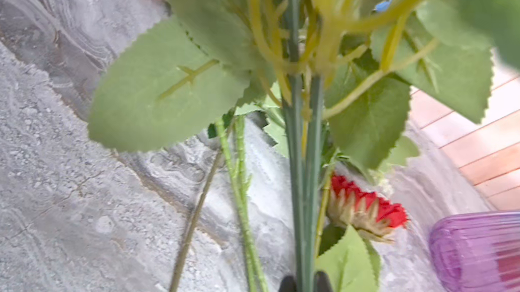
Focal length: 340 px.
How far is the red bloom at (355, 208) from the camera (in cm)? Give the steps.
Actual size ≈ 6.8 cm
Opposite edges: (330, 196), (396, 228)
Size in the image = √((396 - 330)² + (228 - 196)²) = 73 px
Distance = focal length × actual size / size in the image = 340 × 6.8 / 73 = 31.7 cm
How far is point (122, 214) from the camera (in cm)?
22.8
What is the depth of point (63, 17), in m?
0.255
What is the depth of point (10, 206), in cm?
19.1
